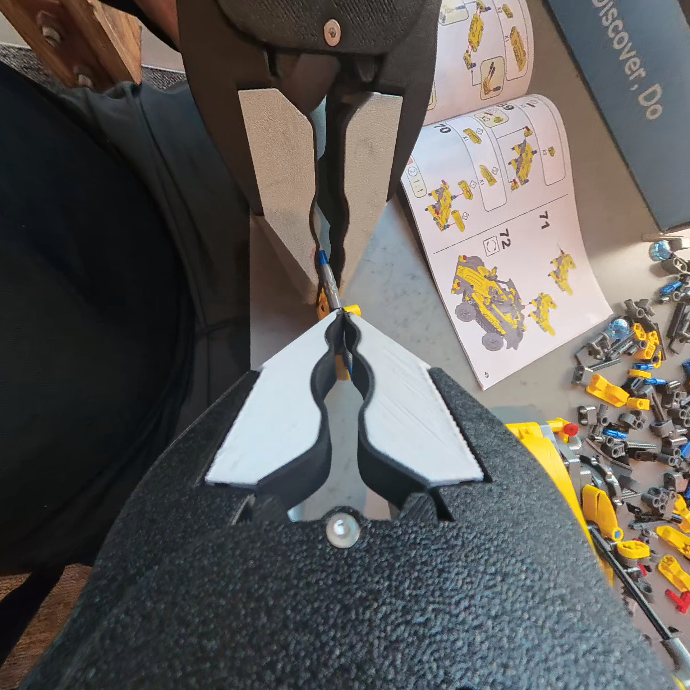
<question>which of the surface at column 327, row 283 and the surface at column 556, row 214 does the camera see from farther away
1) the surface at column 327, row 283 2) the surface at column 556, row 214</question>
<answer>2) the surface at column 556, row 214</answer>
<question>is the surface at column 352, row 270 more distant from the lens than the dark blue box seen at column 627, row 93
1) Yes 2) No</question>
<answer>2) No</answer>
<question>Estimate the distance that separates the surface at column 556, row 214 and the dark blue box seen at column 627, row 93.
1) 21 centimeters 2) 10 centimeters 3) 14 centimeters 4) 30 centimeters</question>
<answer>2) 10 centimeters</answer>
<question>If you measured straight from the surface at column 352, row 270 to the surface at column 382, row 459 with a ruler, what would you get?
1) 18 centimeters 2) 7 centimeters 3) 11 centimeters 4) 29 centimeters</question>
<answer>3) 11 centimeters</answer>
